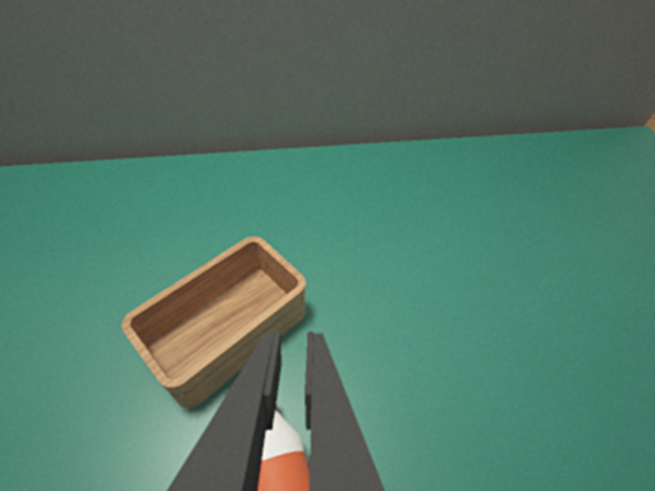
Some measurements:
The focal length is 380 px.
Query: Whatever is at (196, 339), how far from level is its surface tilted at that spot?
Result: 0°
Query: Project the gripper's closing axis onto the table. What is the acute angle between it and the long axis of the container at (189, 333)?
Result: 43°
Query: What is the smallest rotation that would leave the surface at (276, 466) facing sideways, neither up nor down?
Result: 81°
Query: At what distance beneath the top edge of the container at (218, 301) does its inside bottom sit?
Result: 2.0 in
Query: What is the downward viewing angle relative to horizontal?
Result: 51°
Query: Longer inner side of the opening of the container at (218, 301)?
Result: 5.5 in
